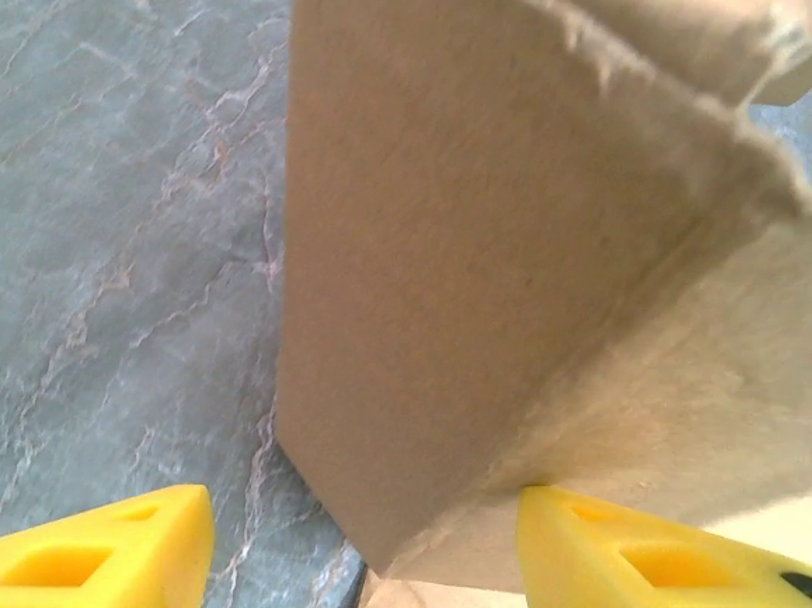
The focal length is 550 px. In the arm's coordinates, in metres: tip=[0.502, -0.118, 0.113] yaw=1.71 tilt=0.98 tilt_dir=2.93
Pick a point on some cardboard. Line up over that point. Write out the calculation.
Cardboard: at (549, 243)
Going straight down, the gripper lands at: (230, 536)
Gap right in the picture ≈ -0.004 m
Gap up in the picture ≈ 0.022 m
Picture right, in the arm's axes = (cos(yaw), sin(yaw)) = (cos(1.71), sin(1.71)) = (-0.139, 0.990)
Picture up, in the arm's axes = (-sin(yaw), cos(yaw)) = (-0.990, -0.139)
Move = gap right × picture right + gap up × picture up = -0.004 × (-0.139, 0.990) + 0.022 × (-0.990, -0.139) = (-0.021, -0.007) m
Target = tip + move = (0.502, -0.118) + (-0.021, -0.007) = (0.481, -0.125) m
Distance to move = √((-0.021)² + (-0.007)²) = 0.022 m
Lined up to begin with (within 0.02 m)? 0.022 ≥ 0.02, so no
